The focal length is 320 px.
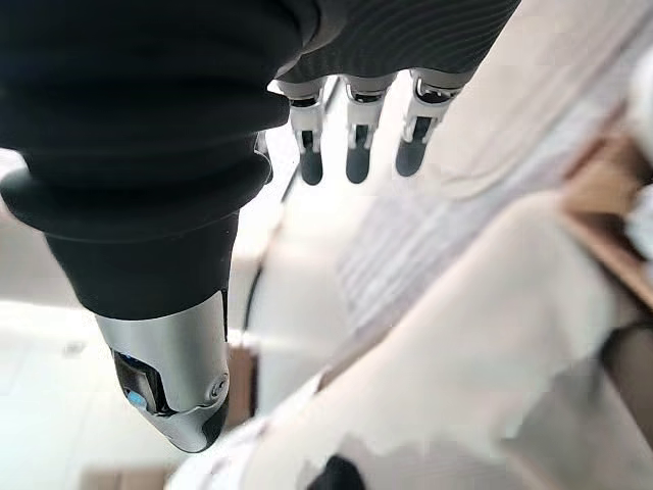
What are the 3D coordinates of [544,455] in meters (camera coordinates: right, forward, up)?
(0.201, 0.279, -0.173)

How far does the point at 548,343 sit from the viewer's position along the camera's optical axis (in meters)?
0.33

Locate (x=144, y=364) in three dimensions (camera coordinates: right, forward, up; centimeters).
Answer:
(-3.4, 6.4, -2.1)

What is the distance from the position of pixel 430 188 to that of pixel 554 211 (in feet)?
1.80

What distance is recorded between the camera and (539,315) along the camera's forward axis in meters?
0.34

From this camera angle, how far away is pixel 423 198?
951 mm

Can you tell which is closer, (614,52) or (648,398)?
(648,398)

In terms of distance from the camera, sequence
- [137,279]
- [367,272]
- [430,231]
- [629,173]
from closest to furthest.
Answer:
[137,279] < [629,173] < [430,231] < [367,272]

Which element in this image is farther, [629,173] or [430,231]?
[430,231]

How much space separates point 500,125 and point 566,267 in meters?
0.54

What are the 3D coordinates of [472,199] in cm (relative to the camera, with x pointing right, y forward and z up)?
(39.3, 79.8, 14.7)

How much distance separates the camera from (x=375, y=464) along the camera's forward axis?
31.5cm

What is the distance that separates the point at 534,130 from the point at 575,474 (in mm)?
671

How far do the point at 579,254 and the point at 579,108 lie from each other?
0.43 metres

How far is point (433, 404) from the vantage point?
31.7 cm

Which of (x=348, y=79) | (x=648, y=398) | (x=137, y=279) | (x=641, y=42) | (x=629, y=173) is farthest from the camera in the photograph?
(x=641, y=42)

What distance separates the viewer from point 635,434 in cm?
28.5

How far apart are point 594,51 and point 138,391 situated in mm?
897

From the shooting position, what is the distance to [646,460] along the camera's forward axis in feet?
0.89

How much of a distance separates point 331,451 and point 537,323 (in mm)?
267

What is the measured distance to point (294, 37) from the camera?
2.52 inches

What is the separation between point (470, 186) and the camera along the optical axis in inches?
31.96

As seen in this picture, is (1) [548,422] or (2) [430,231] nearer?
(1) [548,422]
